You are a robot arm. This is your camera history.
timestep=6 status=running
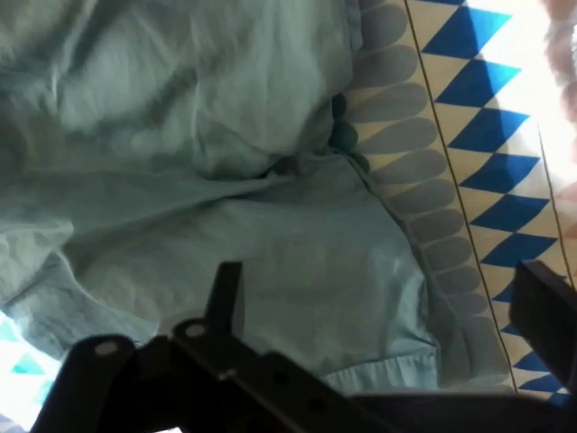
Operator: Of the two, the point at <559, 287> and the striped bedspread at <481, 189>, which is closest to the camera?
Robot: The point at <559, 287>.
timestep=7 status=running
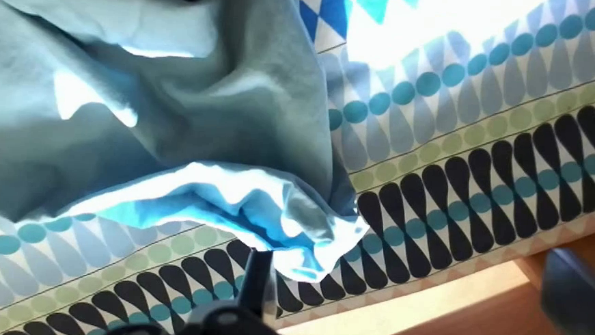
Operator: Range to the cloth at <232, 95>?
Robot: 30.0 centimeters.
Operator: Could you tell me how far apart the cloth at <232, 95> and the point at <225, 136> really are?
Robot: 2.9 centimeters.
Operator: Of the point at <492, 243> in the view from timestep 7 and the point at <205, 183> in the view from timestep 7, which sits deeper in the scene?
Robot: The point at <492, 243> in the view from timestep 7.
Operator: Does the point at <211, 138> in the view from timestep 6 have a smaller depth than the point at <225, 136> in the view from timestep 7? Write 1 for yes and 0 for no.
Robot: 1
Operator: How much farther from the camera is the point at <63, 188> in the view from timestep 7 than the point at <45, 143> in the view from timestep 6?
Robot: 10.1 centimeters.
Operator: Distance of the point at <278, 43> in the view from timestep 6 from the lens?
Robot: 20.8 centimeters.
